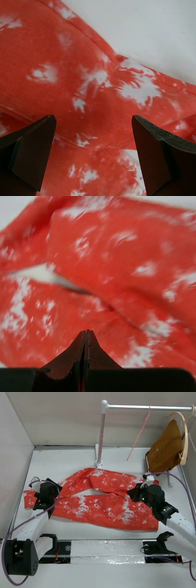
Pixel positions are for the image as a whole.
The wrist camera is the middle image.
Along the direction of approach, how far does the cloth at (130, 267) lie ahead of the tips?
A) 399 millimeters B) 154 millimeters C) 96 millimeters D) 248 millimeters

B

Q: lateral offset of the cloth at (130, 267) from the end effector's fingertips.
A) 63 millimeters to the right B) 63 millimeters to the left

A

